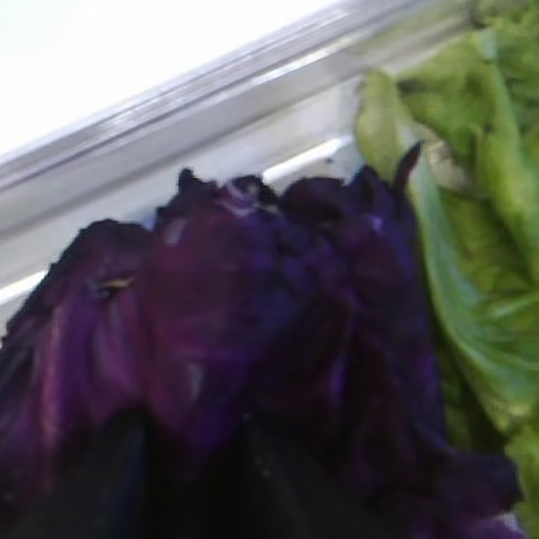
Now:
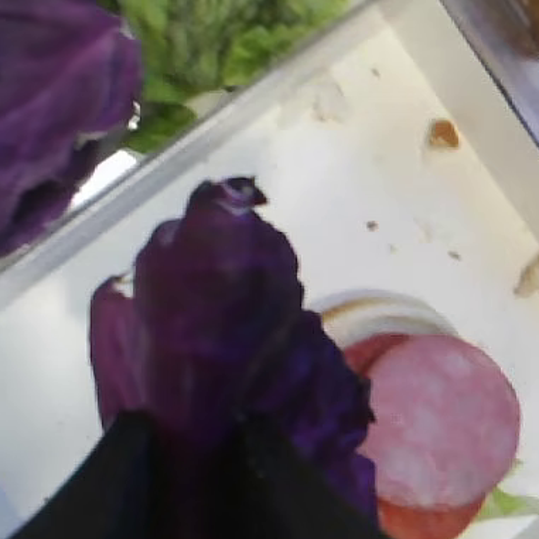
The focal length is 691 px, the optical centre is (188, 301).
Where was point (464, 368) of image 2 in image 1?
out of view
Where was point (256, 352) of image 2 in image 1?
moved
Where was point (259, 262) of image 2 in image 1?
moved
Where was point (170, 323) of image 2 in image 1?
moved
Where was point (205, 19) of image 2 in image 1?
out of view
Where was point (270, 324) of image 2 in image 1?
moved
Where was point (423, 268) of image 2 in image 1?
out of view
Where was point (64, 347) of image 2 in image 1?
out of view
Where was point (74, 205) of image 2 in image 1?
out of view
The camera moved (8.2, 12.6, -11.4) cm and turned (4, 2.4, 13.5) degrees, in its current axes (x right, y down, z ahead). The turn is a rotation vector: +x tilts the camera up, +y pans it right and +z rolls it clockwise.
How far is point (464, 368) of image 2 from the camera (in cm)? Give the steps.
In image 1: out of view, so can't triangulate
Depth: about 24.2 cm
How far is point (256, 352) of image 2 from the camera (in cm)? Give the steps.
In image 1: it moved, so can't triangulate
Depth: about 10.7 cm
